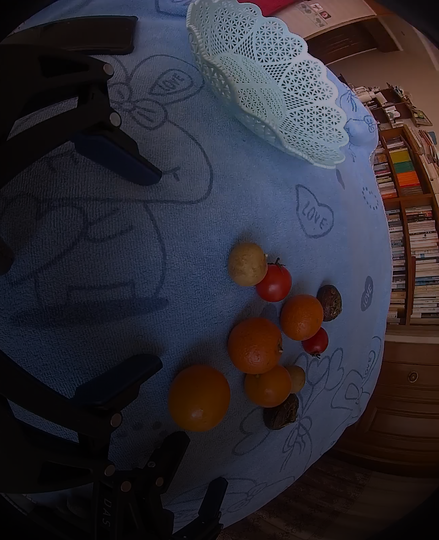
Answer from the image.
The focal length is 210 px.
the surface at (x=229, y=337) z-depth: 13.1 cm.
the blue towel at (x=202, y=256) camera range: 12.8 cm.
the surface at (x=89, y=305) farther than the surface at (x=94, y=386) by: 2.2 cm.
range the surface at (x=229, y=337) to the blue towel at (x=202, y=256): 5.6 cm.
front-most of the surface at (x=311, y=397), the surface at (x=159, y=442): The surface at (x=159, y=442).
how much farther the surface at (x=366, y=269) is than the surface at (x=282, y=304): 13.9 cm.
